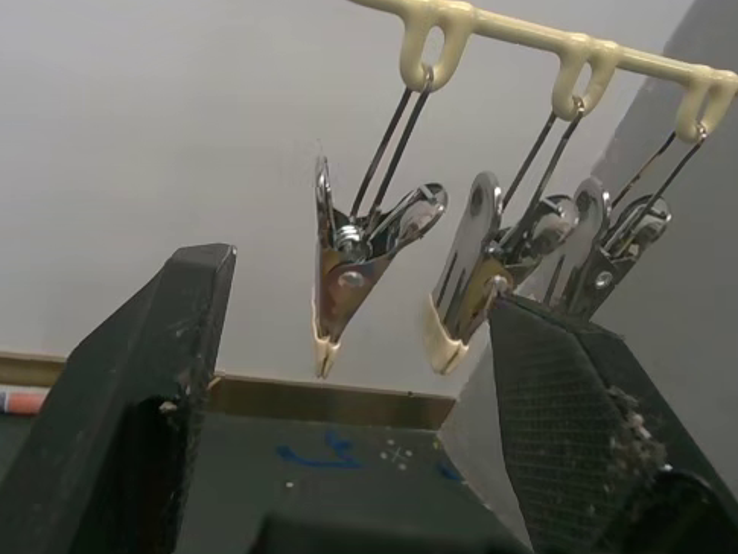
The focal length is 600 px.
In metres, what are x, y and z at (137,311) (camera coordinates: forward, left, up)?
(0.078, 0.031, -0.005)

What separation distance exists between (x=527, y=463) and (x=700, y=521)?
0.025 meters

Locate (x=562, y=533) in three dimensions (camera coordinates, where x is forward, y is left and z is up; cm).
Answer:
(7.6, -2.4, -3.2)

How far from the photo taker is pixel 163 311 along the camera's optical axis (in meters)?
0.075

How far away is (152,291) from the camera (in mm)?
82

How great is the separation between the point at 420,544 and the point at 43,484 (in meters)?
0.049

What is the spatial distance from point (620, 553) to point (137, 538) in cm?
5.7

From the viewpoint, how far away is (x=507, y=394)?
98mm

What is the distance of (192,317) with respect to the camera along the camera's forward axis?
0.074 metres

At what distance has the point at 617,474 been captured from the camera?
0.071m

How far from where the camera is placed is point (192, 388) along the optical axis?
0.223ft

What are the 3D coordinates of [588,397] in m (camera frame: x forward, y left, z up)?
(0.077, -0.027, -0.015)

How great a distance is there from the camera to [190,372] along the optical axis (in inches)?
2.71

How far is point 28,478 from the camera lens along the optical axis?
0.241 ft

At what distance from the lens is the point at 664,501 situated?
0.221 feet
